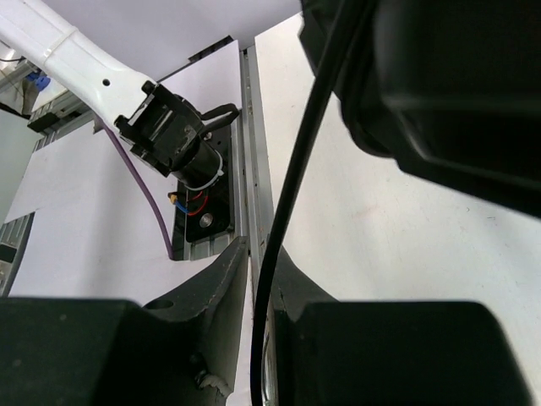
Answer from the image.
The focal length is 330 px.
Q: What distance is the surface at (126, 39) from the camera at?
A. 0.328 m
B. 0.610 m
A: B
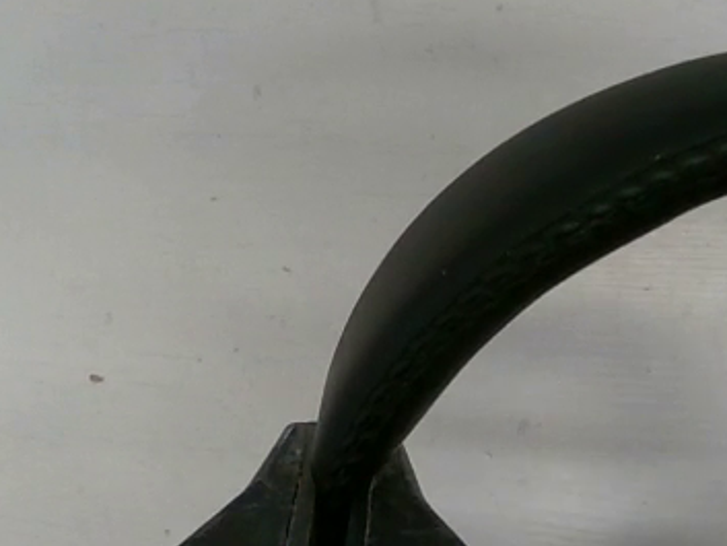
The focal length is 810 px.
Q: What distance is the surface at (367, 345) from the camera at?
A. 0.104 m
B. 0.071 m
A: A
